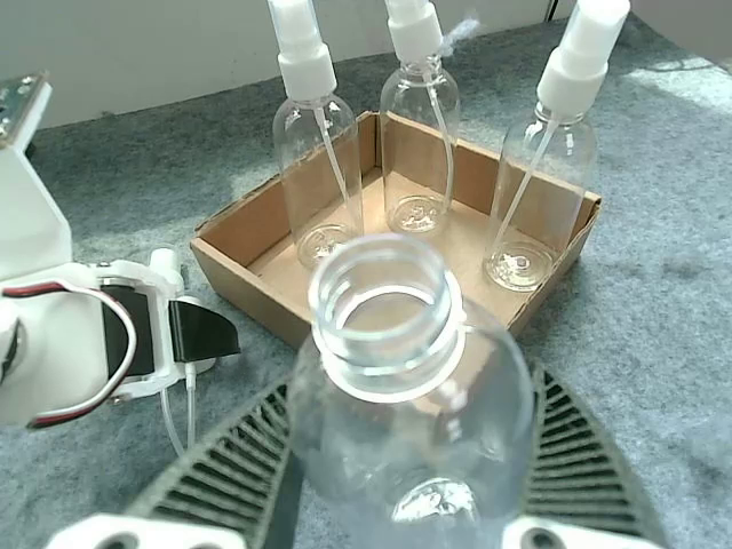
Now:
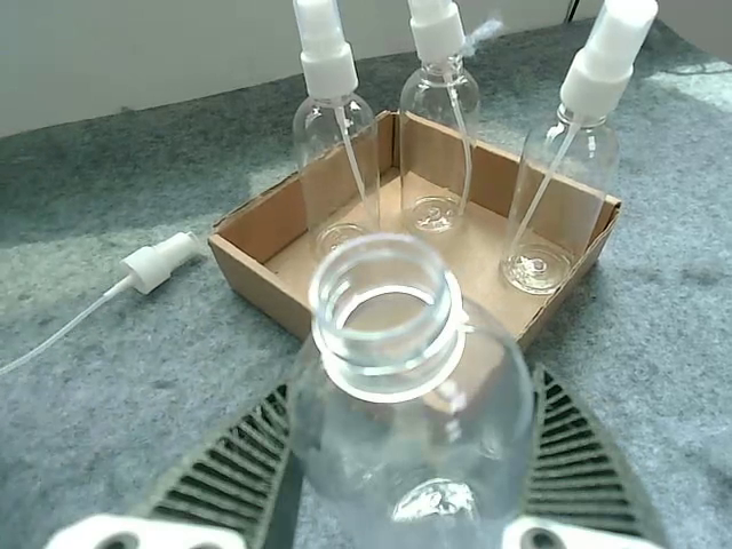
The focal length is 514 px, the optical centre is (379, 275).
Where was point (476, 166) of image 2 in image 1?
[457, 165]
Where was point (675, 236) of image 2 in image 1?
[655, 230]
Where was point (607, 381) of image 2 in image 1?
[590, 376]
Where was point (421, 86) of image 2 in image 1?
[401, 86]
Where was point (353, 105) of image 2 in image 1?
[333, 106]
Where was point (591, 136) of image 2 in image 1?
[569, 134]
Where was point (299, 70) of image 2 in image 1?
[279, 71]
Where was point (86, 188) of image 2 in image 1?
[66, 193]
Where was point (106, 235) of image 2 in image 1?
[88, 240]
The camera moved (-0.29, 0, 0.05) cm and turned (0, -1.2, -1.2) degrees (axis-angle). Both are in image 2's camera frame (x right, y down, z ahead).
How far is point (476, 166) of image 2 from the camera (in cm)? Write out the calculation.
Match in image 1: (457, 165)
Lens distortion: small
With the camera's turn undone = (457, 165) rotated by (0, 1.2, 1.2) degrees = (470, 166)
Parallax in x = 470 - 476 = -6 px, too small to triangulate
Estimated depth ~ 31.8 cm
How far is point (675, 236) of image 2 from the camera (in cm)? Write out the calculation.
Match in image 1: (655, 230)
Lens distortion: small
With the camera's turn undone = (655, 230) rotated by (0, 1.2, 1.2) degrees = (670, 235)
Parallax in x = 670 - 675 = -5 px, too small to triangulate
Estimated depth ~ 31.1 cm
